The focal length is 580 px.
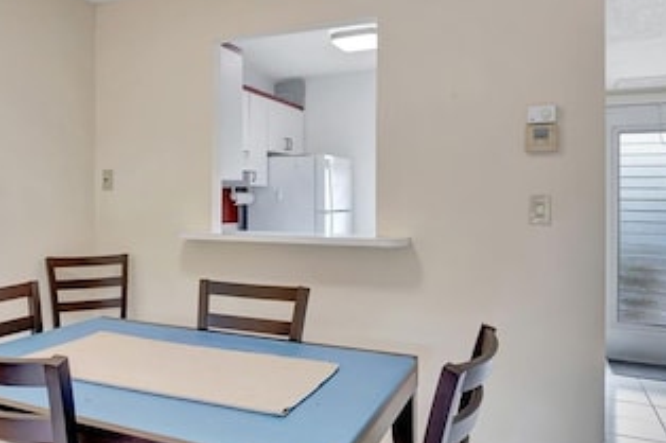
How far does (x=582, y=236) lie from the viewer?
97.8 inches

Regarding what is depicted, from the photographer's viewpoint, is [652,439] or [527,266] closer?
[527,266]

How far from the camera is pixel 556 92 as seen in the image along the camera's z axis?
8.21 ft

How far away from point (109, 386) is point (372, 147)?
3.99 metres

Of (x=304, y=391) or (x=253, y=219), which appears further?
(x=253, y=219)

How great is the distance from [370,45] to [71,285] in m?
2.60

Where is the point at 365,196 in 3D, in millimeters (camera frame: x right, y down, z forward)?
(259, -234, 5349)

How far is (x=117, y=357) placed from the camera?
1699 millimetres

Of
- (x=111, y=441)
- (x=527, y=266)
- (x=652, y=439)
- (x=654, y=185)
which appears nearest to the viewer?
(x=111, y=441)

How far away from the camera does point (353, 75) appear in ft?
17.2

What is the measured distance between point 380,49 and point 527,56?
0.62m

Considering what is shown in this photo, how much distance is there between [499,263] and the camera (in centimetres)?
260

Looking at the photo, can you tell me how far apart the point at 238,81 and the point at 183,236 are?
102 centimetres

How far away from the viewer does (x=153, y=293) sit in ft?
10.4

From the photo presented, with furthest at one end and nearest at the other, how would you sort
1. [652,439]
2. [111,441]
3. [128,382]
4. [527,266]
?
[652,439], [527,266], [128,382], [111,441]

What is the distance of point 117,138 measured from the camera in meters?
3.26

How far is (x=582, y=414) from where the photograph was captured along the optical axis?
99.2 inches

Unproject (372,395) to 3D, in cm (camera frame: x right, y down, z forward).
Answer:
(9, 44, 150)

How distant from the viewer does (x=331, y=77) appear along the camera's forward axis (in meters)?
5.30

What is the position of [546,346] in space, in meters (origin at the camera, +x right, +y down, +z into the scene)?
(0.86, 0.52, 2.56)

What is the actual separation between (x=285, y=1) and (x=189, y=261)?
145 centimetres

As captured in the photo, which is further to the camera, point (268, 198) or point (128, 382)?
point (268, 198)

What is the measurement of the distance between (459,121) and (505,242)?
0.56 m
